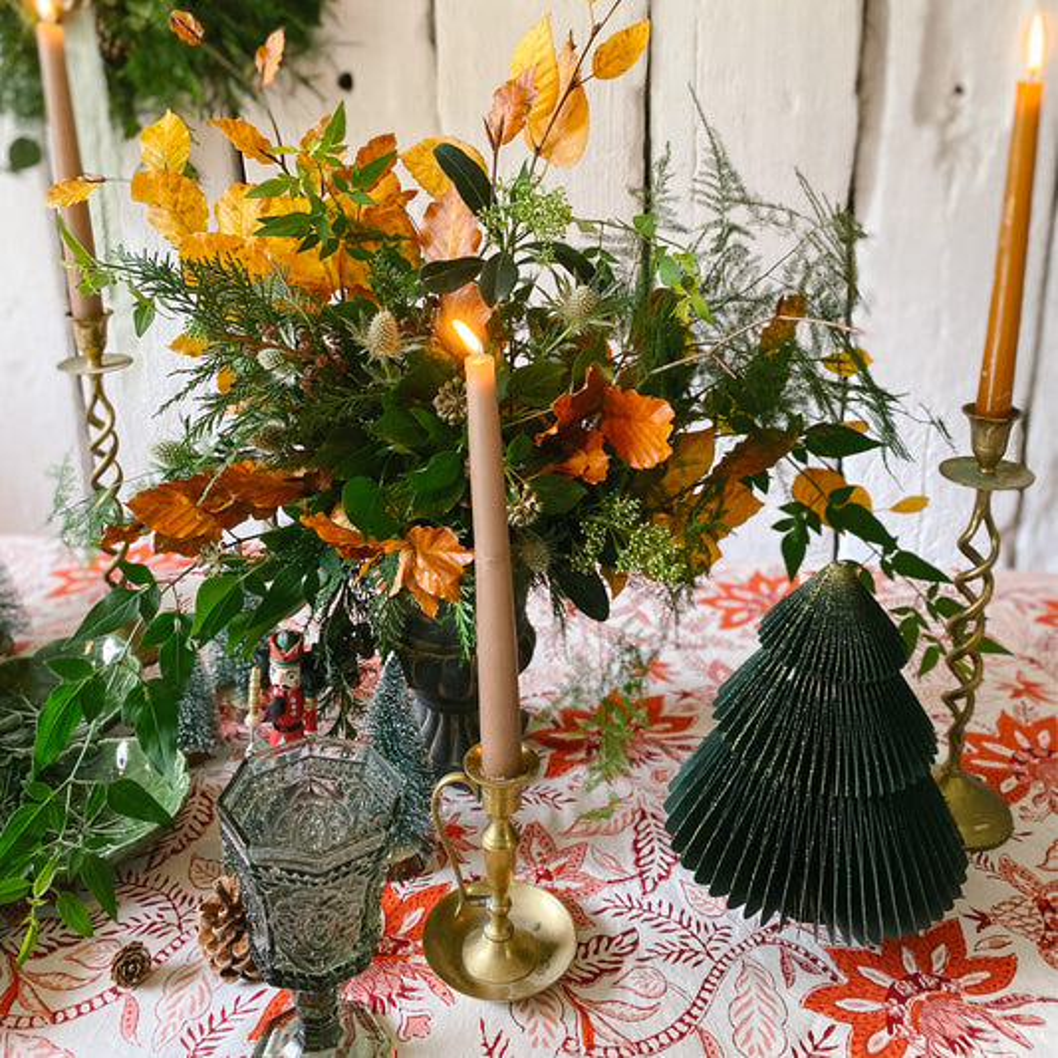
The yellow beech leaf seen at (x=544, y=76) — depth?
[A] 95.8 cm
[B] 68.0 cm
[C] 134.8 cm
[A] 95.8 cm
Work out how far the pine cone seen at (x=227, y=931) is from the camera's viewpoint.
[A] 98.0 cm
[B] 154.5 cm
[A] 98.0 cm
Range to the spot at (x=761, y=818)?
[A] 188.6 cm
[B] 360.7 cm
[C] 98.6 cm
[C] 98.6 cm
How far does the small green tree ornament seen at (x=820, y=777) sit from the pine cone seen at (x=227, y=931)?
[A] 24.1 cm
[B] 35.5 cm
[B] 35.5 cm
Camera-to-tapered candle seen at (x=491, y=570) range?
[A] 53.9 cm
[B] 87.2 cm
[B] 87.2 cm
